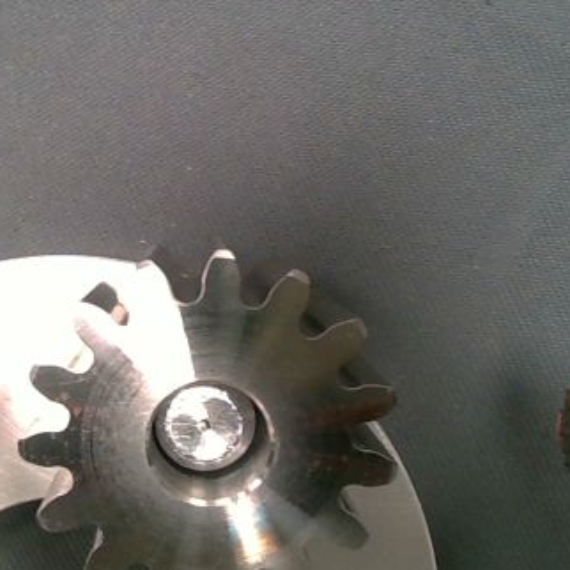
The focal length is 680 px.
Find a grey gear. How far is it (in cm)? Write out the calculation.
Location: (211, 436)
Endpoints: (76, 329), (324, 534)
Apparent size = √((324 - 76)² + (534 - 329)²) = 322 px
Real size ≈ 4.3 cm
Distance from the camera = focal length × real size / apparent size = 680 × 4.3 / 322 = 9.1 cm
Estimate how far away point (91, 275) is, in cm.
12.0
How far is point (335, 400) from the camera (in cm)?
8.9
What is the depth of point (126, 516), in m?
0.090
